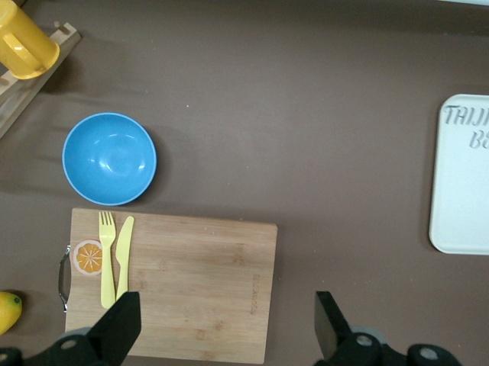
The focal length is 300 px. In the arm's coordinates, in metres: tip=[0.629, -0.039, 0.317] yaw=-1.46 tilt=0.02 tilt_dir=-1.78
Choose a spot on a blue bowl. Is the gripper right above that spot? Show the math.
Blue bowl: at (109, 152)
Where the gripper would land: (237, 205)
Error right in the image: about -0.198 m
Error up in the image: about 0.090 m
Image right, in the arm's axes = (cos(yaw), sin(yaw)) = (cos(-1.46), sin(-1.46)) = (0.111, -0.994)
Image up, in the arm's axes = (-sin(yaw), cos(yaw)) = (0.994, 0.111)
Move = error right * image right + error up * image up = -0.198 * (0.111, -0.994) + 0.090 * (0.994, 0.111) = (0.067, 0.207) m
Goal = tip + move = (0.629, -0.039) + (0.067, 0.207) = (0.696, 0.168) m
Length of the move = sqrt(0.067^2 + 0.207^2) = 0.218 m
Lined up (within 0.02 m)? 0.218 >= 0.02, so no
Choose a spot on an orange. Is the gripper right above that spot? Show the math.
Orange: at (87, 255)
Where the gripper would land: (237, 205)
Error right in the image: about -0.239 m
Error up in the image: about -0.071 m
Image right, in the arm's axes = (cos(yaw), sin(yaw)) = (cos(-1.46), sin(-1.46)) = (0.111, -0.994)
Image up, in the arm's axes = (-sin(yaw), cos(yaw)) = (0.994, 0.111)
Move = error right * image right + error up * image up = -0.239 * (0.111, -0.994) + (-0.071) * (0.994, 0.111) = (-0.097, 0.230) m
Goal = tip + move = (0.629, -0.039) + (-0.097, 0.230) = (0.532, 0.191) m
Length of the move = sqrt((-0.097)^2 + 0.230^2) = 0.250 m
Lined up (within 0.02 m)? 0.250 >= 0.02, so no
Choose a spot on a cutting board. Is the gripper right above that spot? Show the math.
Cutting board: at (201, 272)
Where the gripper would land: (237, 205)
Error right in the image: about -0.060 m
Error up in the image: about -0.106 m
Image right, in the arm's axes = (cos(yaw), sin(yaw)) = (cos(-1.46), sin(-1.46)) = (0.111, -0.994)
Image up, in the arm's axes = (-sin(yaw), cos(yaw)) = (0.994, 0.111)
Move = error right * image right + error up * image up = -0.060 * (0.111, -0.994) + (-0.106) * (0.994, 0.111) = (-0.112, 0.048) m
Goal = tip + move = (0.629, -0.039) + (-0.112, 0.048) = (0.517, 0.009) m
Length of the move = sqrt((-0.112)^2 + 0.048^2) = 0.122 m
Lined up (within 0.02 m)? 0.122 >= 0.02, so no
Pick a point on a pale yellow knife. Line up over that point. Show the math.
Pale yellow knife: at (123, 248)
Where the gripper would land: (237, 205)
Error right in the image: about -0.182 m
Error up in the image: about -0.062 m
Image right, in the arm's axes = (cos(yaw), sin(yaw)) = (cos(-1.46), sin(-1.46)) = (0.111, -0.994)
Image up, in the arm's axes = (-sin(yaw), cos(yaw)) = (0.994, 0.111)
Move = error right * image right + error up * image up = -0.182 * (0.111, -0.994) + (-0.062) * (0.994, 0.111) = (-0.082, 0.174) m
Goal = tip + move = (0.629, -0.039) + (-0.082, 0.174) = (0.547, 0.135) m
Length of the move = sqrt((-0.082)^2 + 0.174^2) = 0.192 m
Lined up before moving (within 0.02 m)? 0.192 >= 0.02, so no
